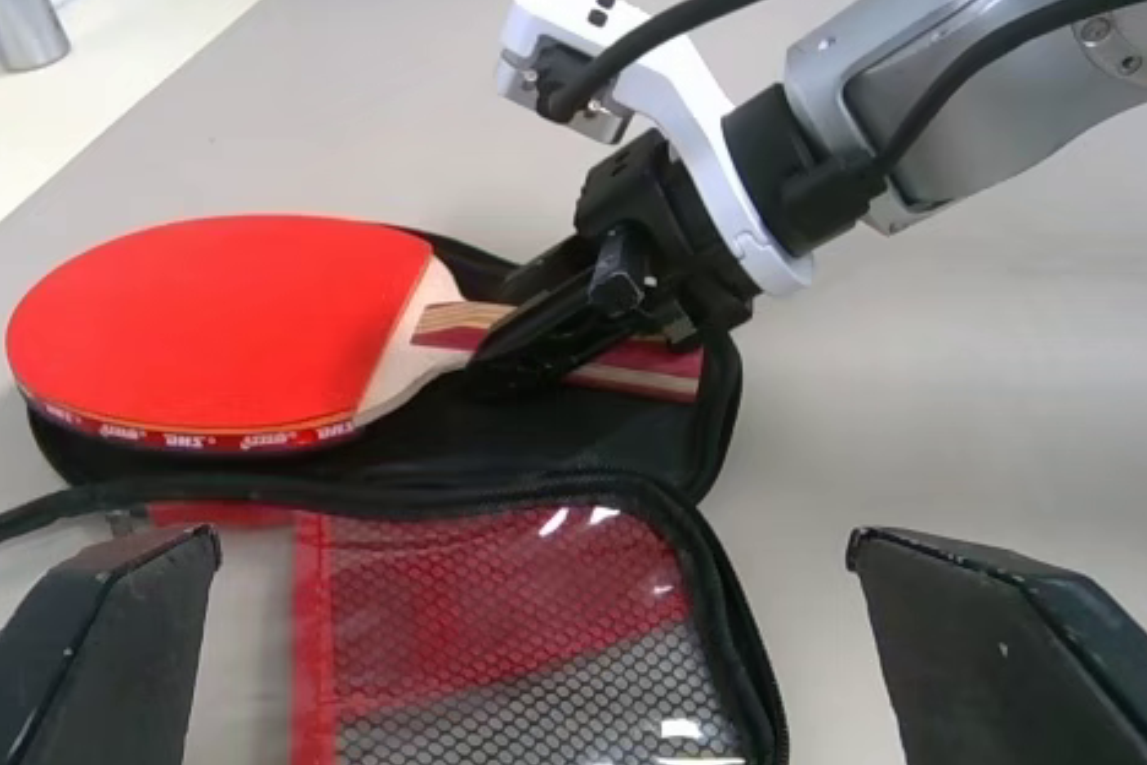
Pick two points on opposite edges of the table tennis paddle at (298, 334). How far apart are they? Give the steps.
Real size ~ 17.5 cm
Edges: (8, 334), (484, 334)
Size in the image = 484 - 8 = 476 px
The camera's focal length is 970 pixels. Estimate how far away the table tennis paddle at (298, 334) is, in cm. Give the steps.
Depth = focal length * real size / size in the image = 970 * 17.5 / 476 = 35.7 cm
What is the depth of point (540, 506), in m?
0.290
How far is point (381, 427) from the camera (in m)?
0.332
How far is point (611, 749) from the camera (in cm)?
23.4
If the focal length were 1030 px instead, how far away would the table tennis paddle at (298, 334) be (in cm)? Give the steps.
Depth = focal length * real size / size in the image = 1030 * 17.5 / 476 = 37.9 cm
